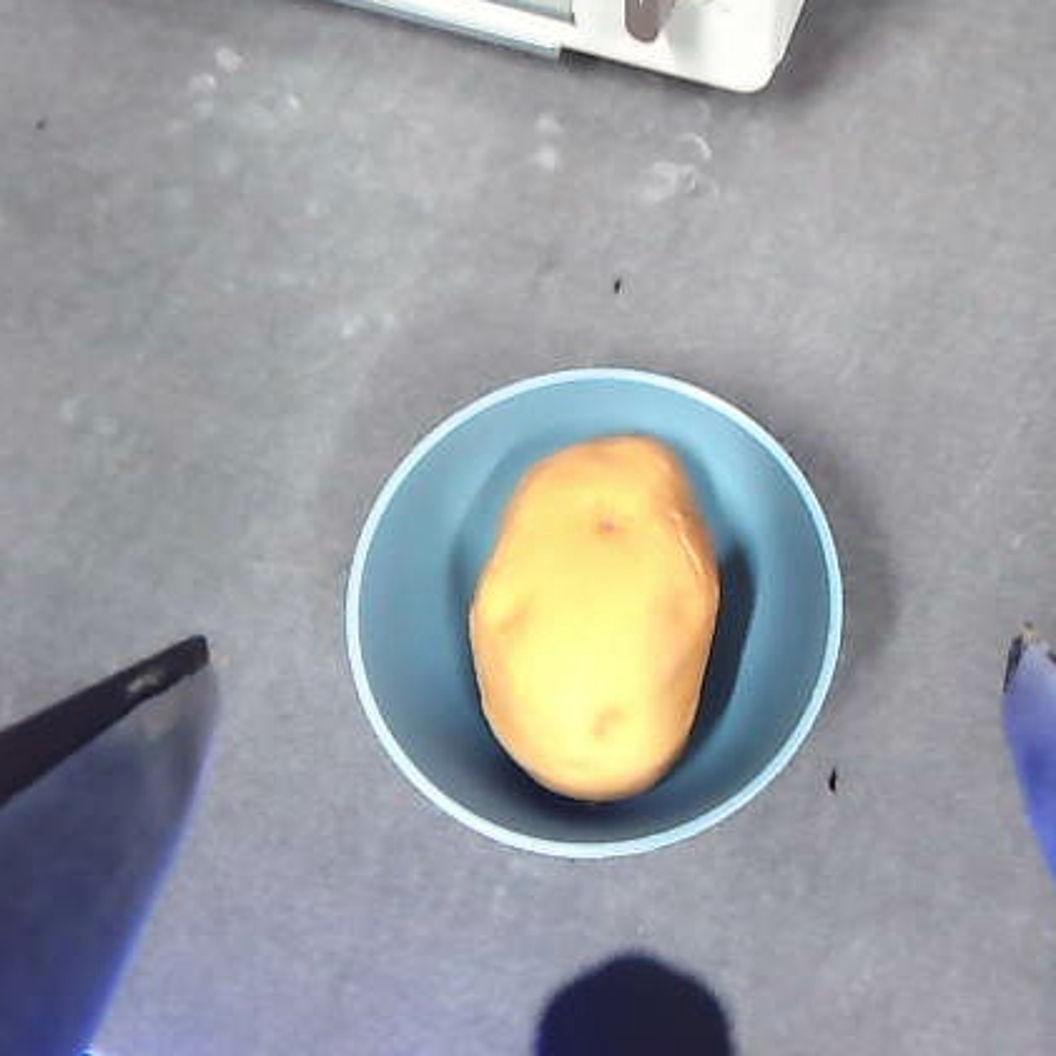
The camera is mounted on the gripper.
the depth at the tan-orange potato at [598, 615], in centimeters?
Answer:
26.4
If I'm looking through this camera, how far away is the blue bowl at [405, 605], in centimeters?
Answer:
27.8
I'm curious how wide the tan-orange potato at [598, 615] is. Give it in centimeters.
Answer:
5.8
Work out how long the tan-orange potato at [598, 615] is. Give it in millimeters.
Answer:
89
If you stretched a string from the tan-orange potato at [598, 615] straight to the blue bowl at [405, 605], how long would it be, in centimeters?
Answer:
5.0
